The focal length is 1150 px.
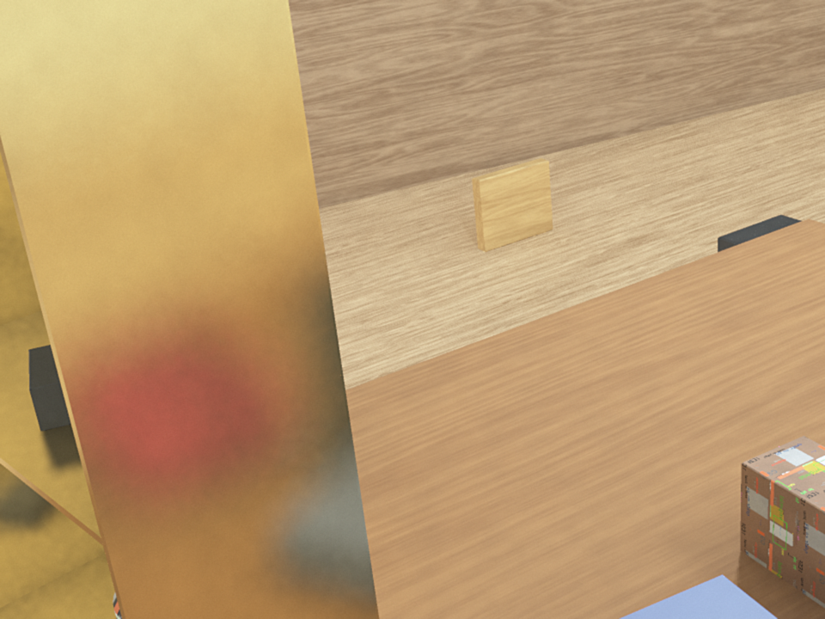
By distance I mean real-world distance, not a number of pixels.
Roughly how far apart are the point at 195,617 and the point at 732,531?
474 mm

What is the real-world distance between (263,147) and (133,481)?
18.5cm

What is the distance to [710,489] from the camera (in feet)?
3.233

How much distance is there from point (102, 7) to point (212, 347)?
0.183 m

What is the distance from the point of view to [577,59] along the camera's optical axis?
14.427ft

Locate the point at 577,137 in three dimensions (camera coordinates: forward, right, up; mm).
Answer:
(4514, 646, 676)

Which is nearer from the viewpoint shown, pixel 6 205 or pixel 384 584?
pixel 6 205

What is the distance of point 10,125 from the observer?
507 millimetres

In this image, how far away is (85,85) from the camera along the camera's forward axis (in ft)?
1.724

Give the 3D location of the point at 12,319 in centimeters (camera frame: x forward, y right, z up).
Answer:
(87.9, -30.6, -0.8)

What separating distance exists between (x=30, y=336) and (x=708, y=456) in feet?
1.929

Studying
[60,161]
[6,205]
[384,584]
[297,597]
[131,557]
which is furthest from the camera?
[384,584]

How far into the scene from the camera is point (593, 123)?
178.08 inches

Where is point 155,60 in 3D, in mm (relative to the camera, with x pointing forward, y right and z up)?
(546, -122, 118)

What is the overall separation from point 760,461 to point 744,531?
62 millimetres

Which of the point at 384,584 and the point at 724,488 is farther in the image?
the point at 724,488

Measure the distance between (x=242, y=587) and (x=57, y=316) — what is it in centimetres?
20.9

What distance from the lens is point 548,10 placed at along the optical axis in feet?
14.039

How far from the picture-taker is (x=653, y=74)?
4.559 meters

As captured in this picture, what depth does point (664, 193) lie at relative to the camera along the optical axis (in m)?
3.937

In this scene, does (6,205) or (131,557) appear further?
(6,205)

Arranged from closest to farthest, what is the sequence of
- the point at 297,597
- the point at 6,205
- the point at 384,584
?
1. the point at 297,597
2. the point at 6,205
3. the point at 384,584

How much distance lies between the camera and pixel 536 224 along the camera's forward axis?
12.077 feet
